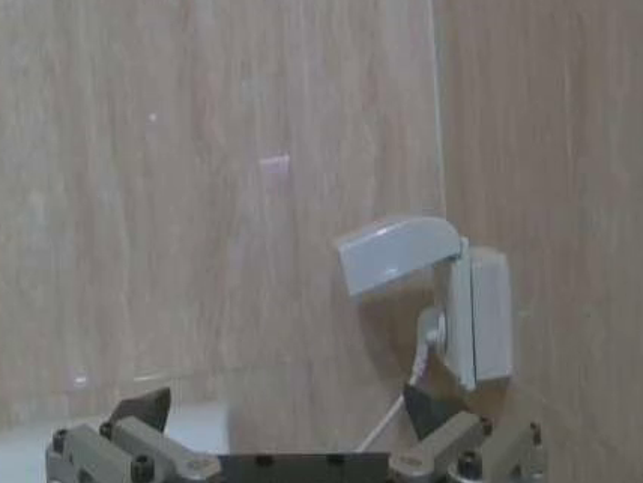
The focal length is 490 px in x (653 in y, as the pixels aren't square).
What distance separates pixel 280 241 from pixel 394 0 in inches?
10.55

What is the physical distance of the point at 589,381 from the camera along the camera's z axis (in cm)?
38.0

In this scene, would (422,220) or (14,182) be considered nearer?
(422,220)

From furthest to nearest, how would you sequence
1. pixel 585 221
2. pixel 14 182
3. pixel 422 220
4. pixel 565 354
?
1. pixel 14 182
2. pixel 422 220
3. pixel 565 354
4. pixel 585 221

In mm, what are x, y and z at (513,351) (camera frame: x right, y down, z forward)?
(184, 80, 493)

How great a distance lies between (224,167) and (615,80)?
16.25 inches

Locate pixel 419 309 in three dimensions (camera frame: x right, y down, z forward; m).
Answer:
(0.118, 0.062, 0.614)

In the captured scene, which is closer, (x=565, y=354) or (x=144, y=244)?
(x=565, y=354)

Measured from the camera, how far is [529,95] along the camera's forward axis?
0.432m

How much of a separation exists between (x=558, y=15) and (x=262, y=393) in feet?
1.402

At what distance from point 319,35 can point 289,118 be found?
8.7 centimetres

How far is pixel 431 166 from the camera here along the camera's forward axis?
0.624 m

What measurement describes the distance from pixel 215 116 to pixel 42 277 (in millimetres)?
268

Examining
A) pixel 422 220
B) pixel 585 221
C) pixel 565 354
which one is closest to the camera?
pixel 585 221

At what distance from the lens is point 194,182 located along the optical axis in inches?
23.65

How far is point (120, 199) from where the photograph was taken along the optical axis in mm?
591

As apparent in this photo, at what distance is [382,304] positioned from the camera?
24.23 inches

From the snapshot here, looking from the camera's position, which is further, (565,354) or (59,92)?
(59,92)

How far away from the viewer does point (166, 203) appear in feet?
1.959

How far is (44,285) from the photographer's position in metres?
0.581

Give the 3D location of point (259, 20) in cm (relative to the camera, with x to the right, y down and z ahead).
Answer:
(-8.1, -20.9, 61.0)

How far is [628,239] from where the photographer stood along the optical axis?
12.96 inches

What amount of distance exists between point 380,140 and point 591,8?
0.962ft
